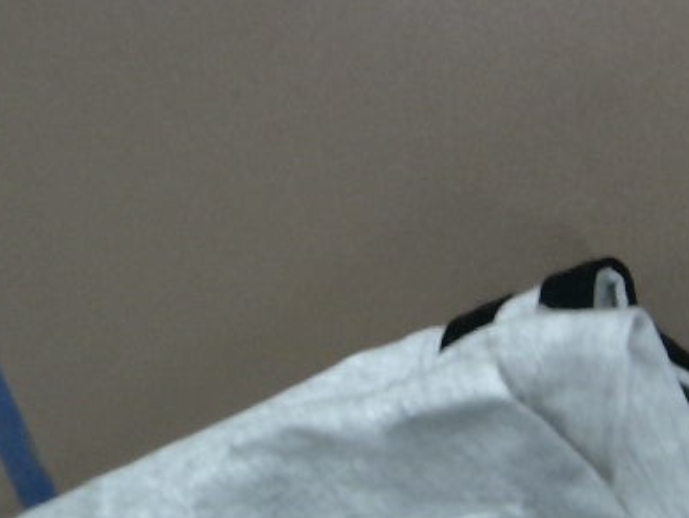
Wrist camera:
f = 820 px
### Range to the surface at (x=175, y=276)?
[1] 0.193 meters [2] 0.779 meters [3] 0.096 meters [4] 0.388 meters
1

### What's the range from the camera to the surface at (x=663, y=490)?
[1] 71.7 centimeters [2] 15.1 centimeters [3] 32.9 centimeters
2

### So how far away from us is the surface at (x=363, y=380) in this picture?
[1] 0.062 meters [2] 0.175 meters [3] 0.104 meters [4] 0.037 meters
2

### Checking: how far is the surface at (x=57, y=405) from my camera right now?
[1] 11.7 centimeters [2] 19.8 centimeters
2

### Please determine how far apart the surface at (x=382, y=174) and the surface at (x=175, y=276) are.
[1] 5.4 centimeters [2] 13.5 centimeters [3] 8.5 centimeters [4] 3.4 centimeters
1

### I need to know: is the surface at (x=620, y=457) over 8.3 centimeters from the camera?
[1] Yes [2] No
1

